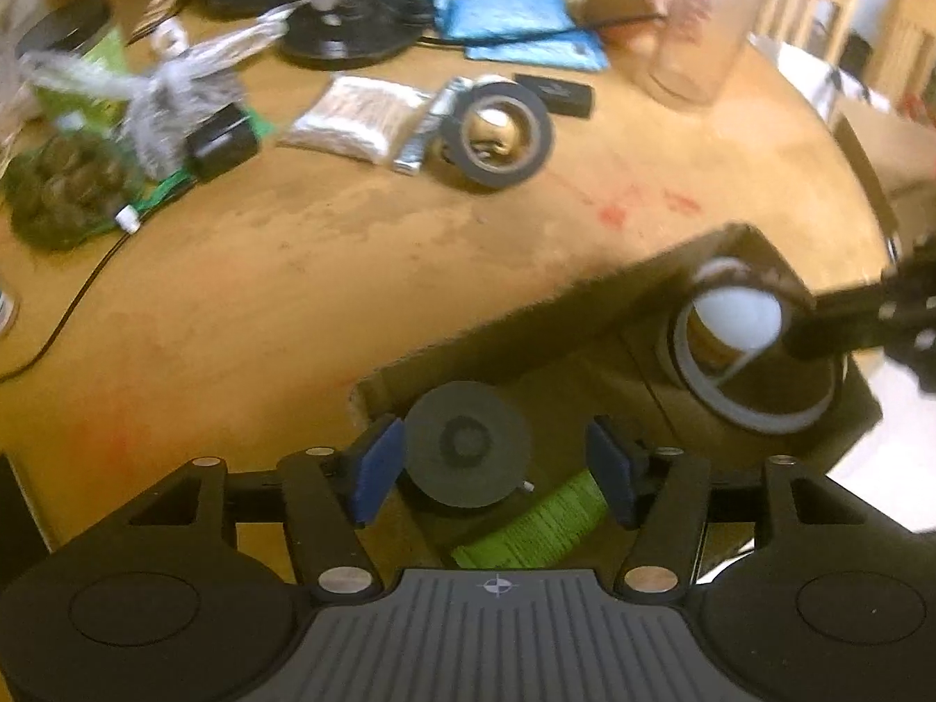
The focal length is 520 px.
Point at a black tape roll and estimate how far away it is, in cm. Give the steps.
Pixel: (510, 97)
Opposite edges: (460, 95), (537, 171)
Size in pixels = √((537 - 460)² + (171 - 95)²) = 108 px
True size ≈ 7.5 cm
Depth = focal length · true size / size in pixels = 520 · 7.5 / 108 = 36.1 cm
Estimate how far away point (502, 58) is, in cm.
44.7
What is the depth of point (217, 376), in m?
0.270
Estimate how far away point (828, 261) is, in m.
0.378
